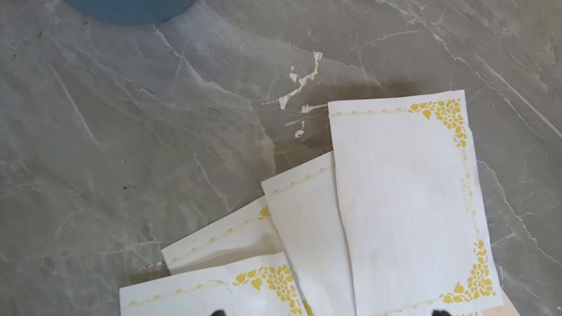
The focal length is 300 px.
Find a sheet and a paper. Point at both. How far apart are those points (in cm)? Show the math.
Sheet: pixel (241, 236), depth ≈ 19.5 cm
Paper: pixel (410, 204), depth ≈ 21.0 cm
Difference in the image plane ≈ 11.6 cm
Depth difference = 21.0 − 19.5 = 1.5 cm
Straight-line distance = √(difference in the image plane² + depth difference²) = √(11.6² + 1.5²) = 11.7 cm
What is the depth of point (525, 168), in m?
0.270
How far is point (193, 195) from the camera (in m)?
0.197
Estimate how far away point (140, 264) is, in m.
0.179
